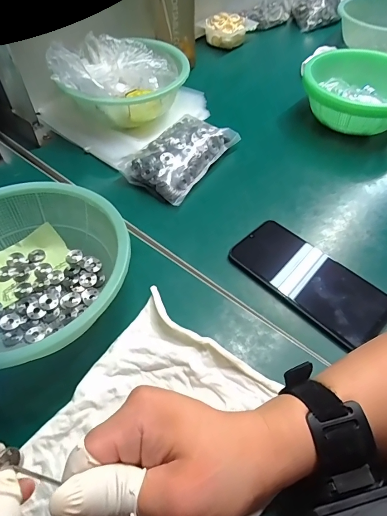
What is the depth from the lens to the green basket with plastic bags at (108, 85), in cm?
50.7
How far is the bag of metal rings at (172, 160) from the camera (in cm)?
45.3
